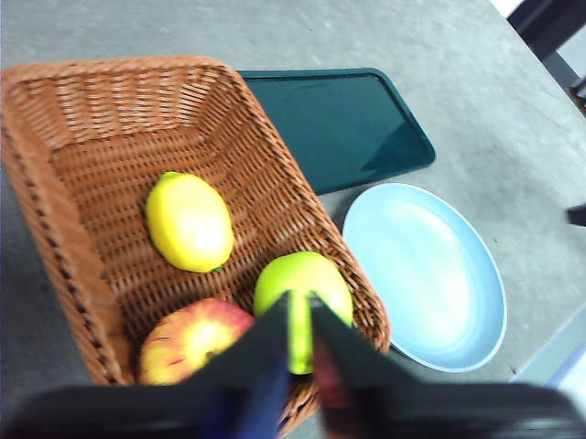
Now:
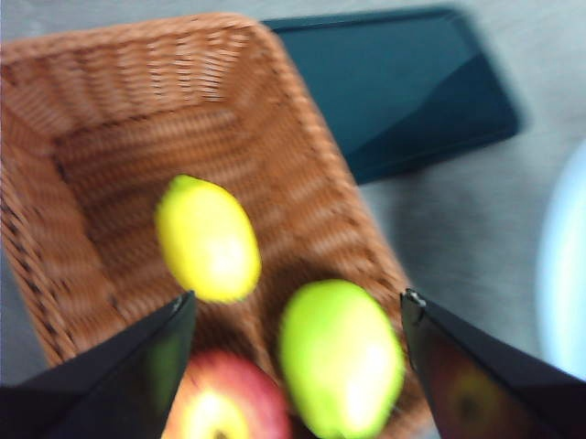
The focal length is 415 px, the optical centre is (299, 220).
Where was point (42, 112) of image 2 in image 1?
[48, 125]
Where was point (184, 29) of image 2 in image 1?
[169, 65]
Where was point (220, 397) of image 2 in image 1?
[211, 324]
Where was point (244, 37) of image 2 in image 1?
[214, 75]
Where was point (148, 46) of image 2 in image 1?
[139, 76]
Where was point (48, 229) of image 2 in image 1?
[59, 205]
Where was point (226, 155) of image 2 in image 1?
[198, 167]
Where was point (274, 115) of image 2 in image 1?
[238, 134]
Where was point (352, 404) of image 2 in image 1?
hidden
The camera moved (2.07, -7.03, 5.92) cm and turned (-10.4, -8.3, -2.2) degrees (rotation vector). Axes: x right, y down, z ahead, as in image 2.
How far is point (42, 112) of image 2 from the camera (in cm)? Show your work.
Same point in image 1: (48, 125)
Lens distortion: small
With the camera's turn undone = (48, 125) rotated by (10.4, 8.3, 2.2) degrees = (117, 43)
Shift in x = 117 - 42 = 75 px
Pixels from centre = 117 - 299 = -182 px
Depth = (focal length × move right - pixels from centre × move ahead) / shift = (415 × 2.07 - (-182) × 5.92) / 75 = (859.05 - (-1077.44)) / 75 = 1936.49 / 75 = 25.8 cm
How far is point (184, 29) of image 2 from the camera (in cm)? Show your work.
Same point in image 1: (169, 65)
Lens distortion: small
With the camera's turn undone = (169, 65) rotated by (10.4, 8.3, 2.2) degrees = (232, -25)
Shift in y = -25 - 29 = -54 px
Pixels from centre = -25 - 220 = -245 px
Depth = (focal length × move down - pixels from centre × move ahead) / shift = (415 × (-7.03) - (-245) × 5.92) / (-54) = (-2917.45 - (-1450.4)) / (-54) = -1467.05 / (-54) = 27.2 cm
